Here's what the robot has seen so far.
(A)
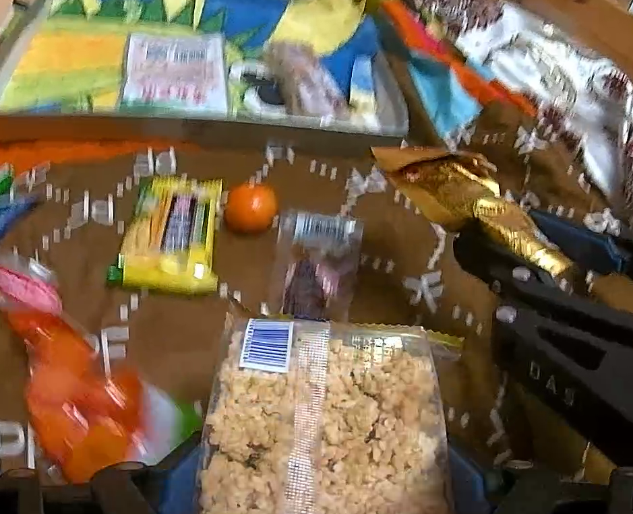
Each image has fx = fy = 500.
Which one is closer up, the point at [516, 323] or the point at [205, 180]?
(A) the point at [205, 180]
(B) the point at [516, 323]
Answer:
B
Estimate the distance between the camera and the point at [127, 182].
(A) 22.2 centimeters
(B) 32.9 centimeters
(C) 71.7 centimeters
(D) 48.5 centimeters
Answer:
B
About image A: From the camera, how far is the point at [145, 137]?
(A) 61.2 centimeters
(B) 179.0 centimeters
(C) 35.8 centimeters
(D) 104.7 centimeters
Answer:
C
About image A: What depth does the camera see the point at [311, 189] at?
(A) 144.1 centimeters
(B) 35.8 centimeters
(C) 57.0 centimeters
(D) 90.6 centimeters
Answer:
B
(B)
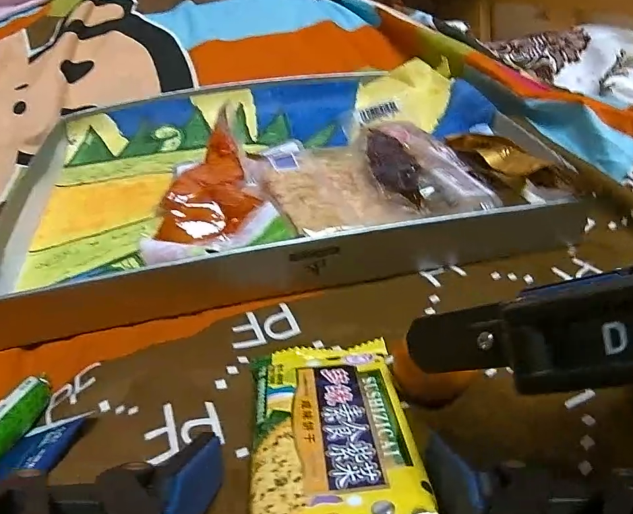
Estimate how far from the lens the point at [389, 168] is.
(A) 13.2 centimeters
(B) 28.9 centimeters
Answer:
B
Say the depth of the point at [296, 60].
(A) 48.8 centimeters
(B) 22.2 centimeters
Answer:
A
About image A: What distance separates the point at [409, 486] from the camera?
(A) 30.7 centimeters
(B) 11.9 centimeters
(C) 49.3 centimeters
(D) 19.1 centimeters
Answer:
B
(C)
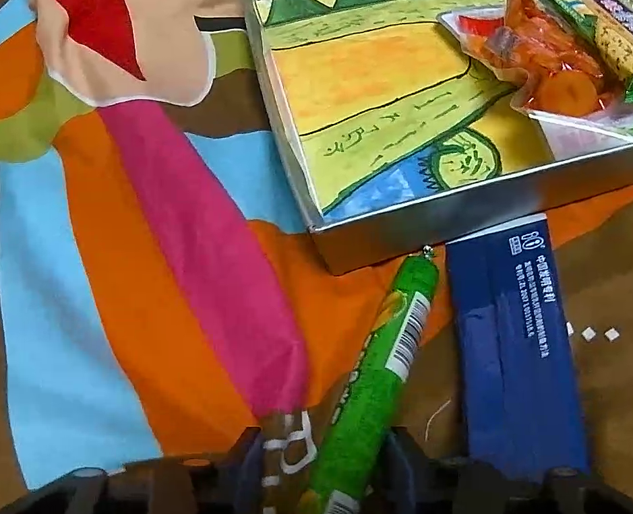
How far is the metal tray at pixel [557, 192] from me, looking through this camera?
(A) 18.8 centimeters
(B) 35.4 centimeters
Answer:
A
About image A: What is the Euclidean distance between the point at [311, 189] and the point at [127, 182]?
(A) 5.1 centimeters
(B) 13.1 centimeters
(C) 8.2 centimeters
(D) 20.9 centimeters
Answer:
B
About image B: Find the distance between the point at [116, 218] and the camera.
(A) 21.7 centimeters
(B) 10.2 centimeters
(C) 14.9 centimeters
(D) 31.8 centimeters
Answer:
D
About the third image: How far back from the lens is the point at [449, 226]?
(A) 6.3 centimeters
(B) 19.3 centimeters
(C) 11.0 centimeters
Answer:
B
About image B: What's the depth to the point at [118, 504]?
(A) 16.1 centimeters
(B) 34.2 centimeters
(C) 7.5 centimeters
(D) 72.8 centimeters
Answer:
C
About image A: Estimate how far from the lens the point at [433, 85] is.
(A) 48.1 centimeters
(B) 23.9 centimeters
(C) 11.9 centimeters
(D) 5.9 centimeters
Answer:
A
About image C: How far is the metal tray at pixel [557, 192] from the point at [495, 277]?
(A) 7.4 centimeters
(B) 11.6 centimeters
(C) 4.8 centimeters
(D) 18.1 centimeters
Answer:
C
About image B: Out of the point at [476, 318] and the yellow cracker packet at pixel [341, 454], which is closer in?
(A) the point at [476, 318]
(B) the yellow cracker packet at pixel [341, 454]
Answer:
A
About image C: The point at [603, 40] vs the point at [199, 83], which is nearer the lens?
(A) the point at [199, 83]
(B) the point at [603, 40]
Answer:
B
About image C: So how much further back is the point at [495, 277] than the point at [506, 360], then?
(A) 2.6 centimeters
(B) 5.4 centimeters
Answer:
A
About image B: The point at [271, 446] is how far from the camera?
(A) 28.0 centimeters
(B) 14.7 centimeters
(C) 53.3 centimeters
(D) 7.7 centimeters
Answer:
B
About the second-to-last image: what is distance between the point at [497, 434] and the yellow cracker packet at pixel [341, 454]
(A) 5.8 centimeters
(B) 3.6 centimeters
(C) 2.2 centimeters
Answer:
A
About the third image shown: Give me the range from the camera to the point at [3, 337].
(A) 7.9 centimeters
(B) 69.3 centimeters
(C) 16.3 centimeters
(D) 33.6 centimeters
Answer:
C
